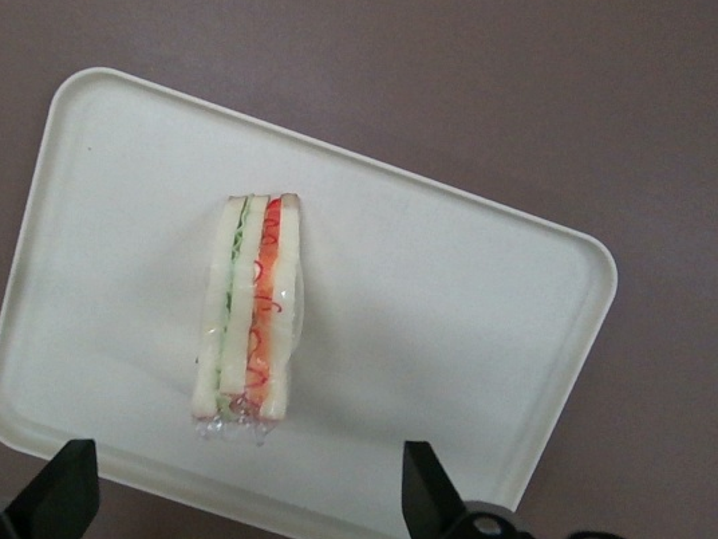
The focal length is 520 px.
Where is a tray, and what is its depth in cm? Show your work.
Position in the image: (437, 315)
Edges: (18, 243), (552, 429)
Size in pixels = √((552 - 18)² + (429 - 243)²) = 565 px
Real size ≈ 38.2 cm
Depth = focal length × real size / size in pixels = 520 × 38.2 / 565 = 35.2 cm
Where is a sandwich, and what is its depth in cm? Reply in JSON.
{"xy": [251, 313], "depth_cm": 28.0}
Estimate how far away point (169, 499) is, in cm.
36.9
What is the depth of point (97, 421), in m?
0.365
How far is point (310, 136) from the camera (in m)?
0.329
